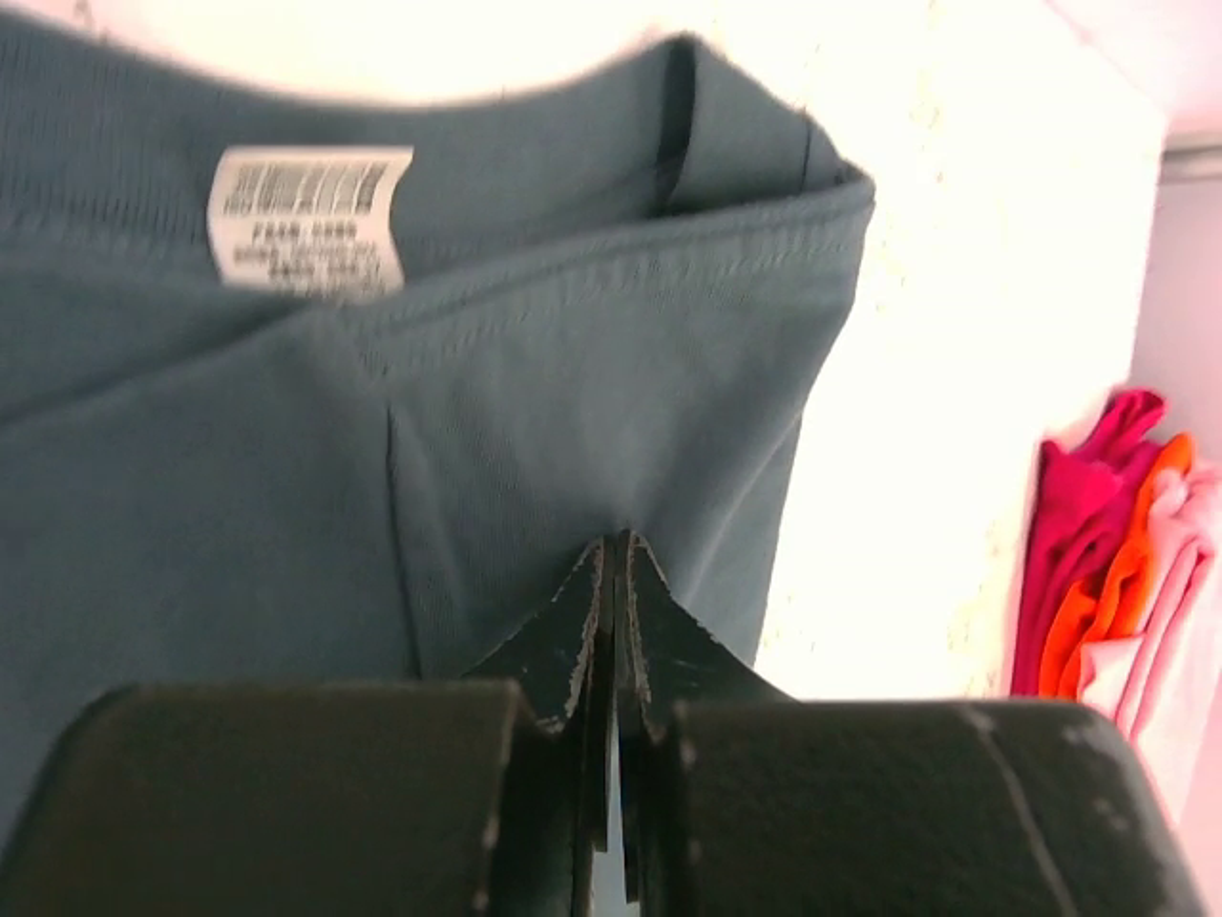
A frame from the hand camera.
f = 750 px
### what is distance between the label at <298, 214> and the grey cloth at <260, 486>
1.6 inches

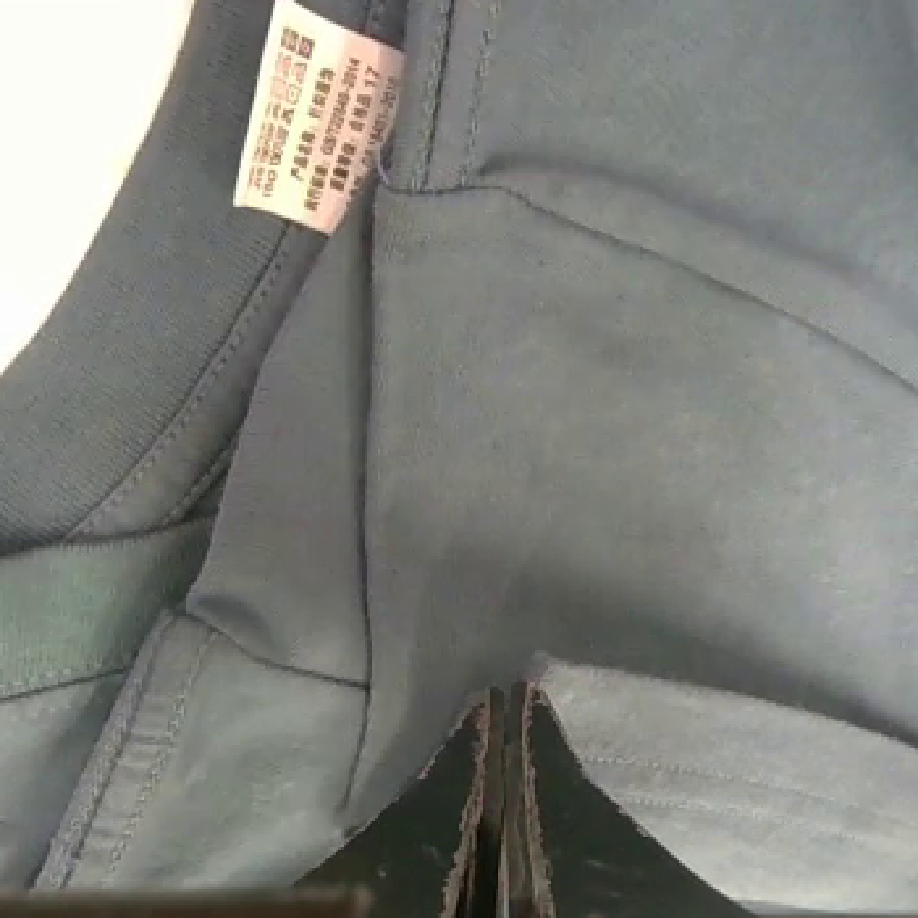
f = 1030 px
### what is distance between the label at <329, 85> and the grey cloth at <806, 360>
3.8 inches

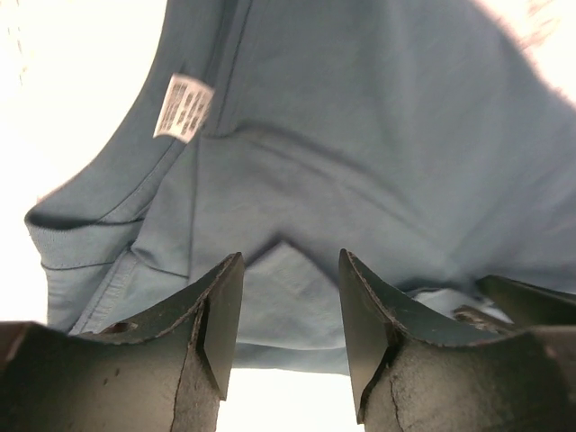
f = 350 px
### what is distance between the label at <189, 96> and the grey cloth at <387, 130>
3.9 inches

